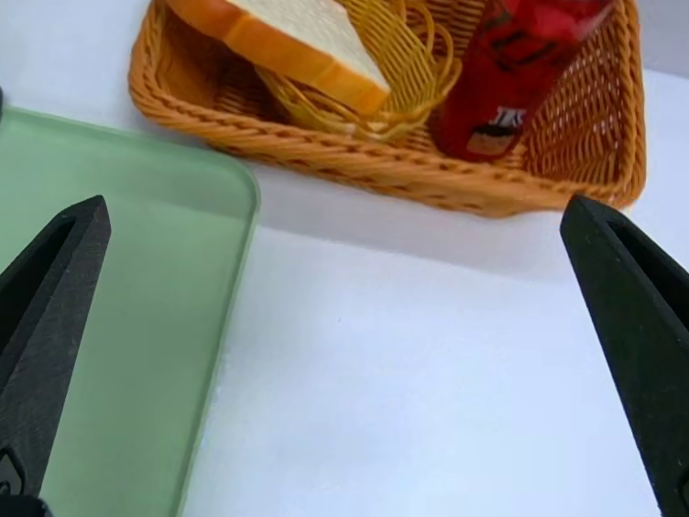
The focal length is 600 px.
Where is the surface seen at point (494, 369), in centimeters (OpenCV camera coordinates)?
(9.1, 6.8, 37.9)

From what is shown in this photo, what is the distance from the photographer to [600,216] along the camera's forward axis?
112 millimetres

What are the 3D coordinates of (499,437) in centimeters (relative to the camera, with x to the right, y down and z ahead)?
(9.0, 10.5, 36.3)

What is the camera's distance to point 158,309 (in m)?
0.353

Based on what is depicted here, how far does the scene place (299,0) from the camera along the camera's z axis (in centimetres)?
35.0

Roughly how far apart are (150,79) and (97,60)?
0.132 metres

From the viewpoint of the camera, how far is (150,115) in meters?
0.311

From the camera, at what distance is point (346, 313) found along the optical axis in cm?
37.6

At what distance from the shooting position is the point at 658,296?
93 mm

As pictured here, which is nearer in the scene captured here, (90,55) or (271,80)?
(271,80)

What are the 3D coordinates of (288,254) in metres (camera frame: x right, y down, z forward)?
(-0.037, -0.003, 0.384)

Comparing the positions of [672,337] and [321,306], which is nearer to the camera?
[672,337]

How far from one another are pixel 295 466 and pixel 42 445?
26.8 centimetres

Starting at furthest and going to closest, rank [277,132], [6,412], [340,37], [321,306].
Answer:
[321,306] → [340,37] → [277,132] → [6,412]

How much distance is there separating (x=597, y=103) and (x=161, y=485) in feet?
1.144

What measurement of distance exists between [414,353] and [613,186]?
146 millimetres

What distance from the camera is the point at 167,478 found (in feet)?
1.045

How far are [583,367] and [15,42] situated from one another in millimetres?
452

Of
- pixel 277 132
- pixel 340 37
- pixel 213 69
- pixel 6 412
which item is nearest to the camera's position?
pixel 6 412

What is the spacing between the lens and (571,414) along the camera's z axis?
0.377m

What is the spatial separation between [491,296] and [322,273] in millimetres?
111

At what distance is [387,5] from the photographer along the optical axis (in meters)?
0.393

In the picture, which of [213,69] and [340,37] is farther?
[213,69]
